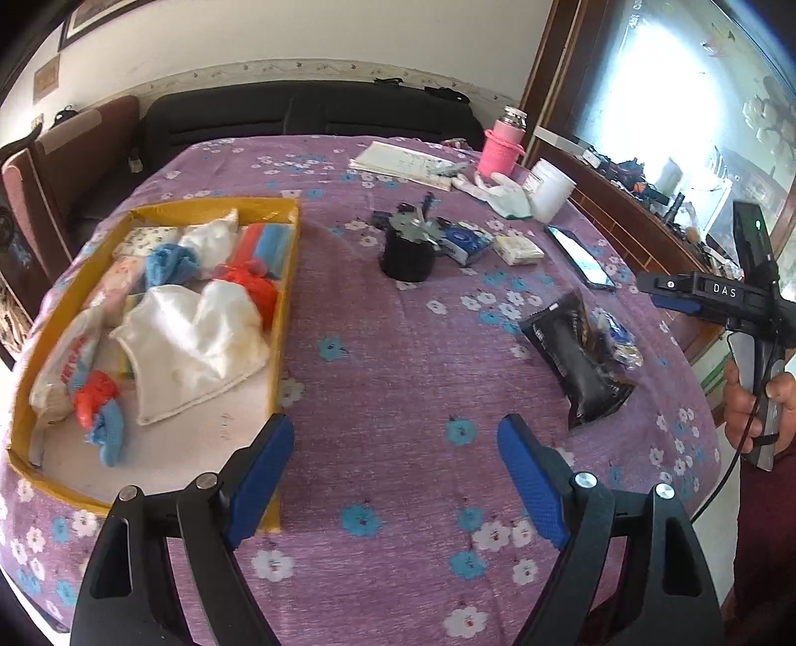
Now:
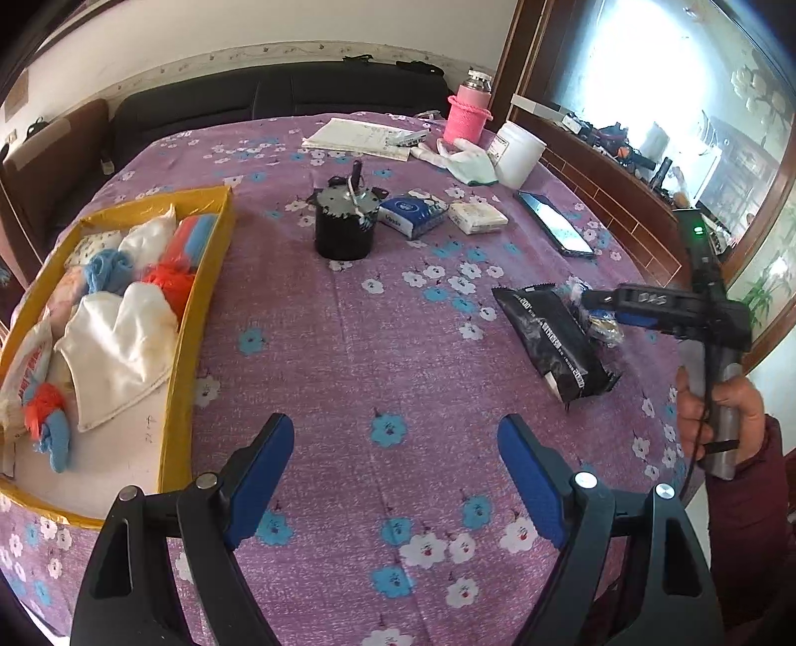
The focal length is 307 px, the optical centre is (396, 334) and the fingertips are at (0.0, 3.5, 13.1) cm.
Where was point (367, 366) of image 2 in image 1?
[440, 377]
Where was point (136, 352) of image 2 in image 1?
[217, 348]
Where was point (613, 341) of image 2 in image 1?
[633, 364]
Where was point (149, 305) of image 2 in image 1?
[236, 303]
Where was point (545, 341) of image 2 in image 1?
[575, 361]
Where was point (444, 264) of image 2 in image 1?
[494, 291]
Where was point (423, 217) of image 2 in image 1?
[475, 248]
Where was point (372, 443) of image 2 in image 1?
[448, 442]
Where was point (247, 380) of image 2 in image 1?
[331, 384]
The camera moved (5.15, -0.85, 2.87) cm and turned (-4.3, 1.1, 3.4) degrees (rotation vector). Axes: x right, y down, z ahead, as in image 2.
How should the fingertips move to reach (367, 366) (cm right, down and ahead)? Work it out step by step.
Same point in image 1: (440, 377)
Lens distortion: small
Corrected for the turn = (440, 377) rotated by (4.3, -1.1, -3.4) degrees = (435, 351)
Shift in x = 435 - 367 = 68 px
Pixels from centre = 435 - 396 = 39 px
Depth = (focal length * move right - pixels from centre * move ahead) / shift = (307 * 5.15 - 39 * 2.87) / 68 = (1581.05 - 111.93) / 68 = 1469.12 / 68 = 21.6 cm
Right of the camera = (x - centre x) * depth / focal length = (367 - 396) * 21.6 / 307 = -2.0 cm
Down from the camera = (y - centre y) * depth / focal length = (366 - 334) * 21.6 / 307 = 2.3 cm
Offset = (right, down, depth) - fingertips = (-2.0, 2.3, 21.6) - (0.0, 3.5, 13.1) = (-2.0, -1.2, 8.5) cm
Would closing now pinch that exact spot? no
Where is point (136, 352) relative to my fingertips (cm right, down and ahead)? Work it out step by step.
Same point in image 1: (217, 348)
Lens distortion: too large to triangulate
Estimated depth: about 15.0 cm
Right of the camera: about -17.4 cm
Down from the camera: about 1.2 cm
Offset = (right, down, depth) - fingertips = (-17.4, 1.2, 15.0) - (0.0, 3.5, 13.1) = (-17.4, -2.3, 1.9) cm
Would closing now pinch that exact spot? no
